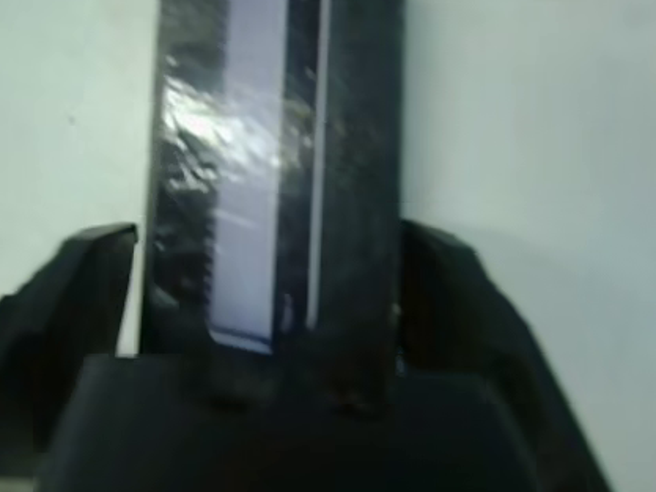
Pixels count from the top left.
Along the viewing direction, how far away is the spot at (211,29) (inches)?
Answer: 3.8 in.
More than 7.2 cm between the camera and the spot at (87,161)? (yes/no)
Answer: Yes.
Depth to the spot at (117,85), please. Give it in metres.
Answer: 0.120 m.
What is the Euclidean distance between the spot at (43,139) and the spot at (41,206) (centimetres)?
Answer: 1.8 cm.
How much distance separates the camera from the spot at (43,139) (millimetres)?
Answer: 117 mm.
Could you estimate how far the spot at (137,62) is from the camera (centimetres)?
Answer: 12.1 cm.
